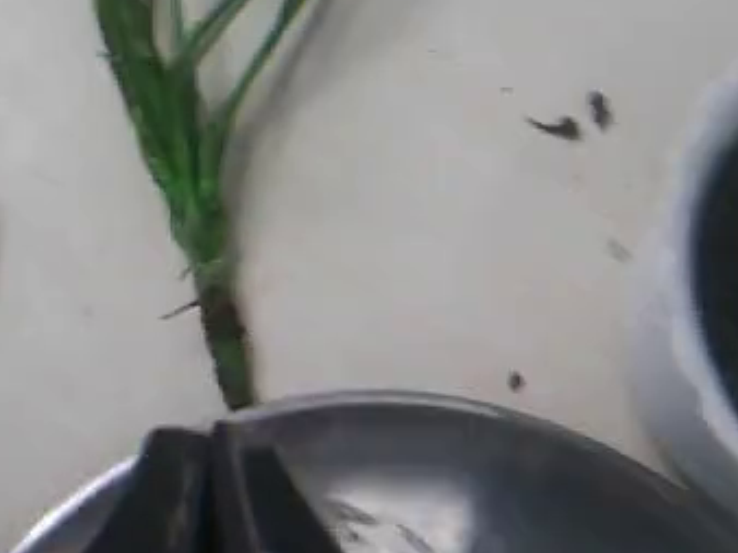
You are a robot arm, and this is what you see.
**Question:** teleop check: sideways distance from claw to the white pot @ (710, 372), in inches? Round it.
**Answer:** 4 in right

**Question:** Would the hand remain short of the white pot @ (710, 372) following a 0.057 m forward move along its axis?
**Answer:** Yes

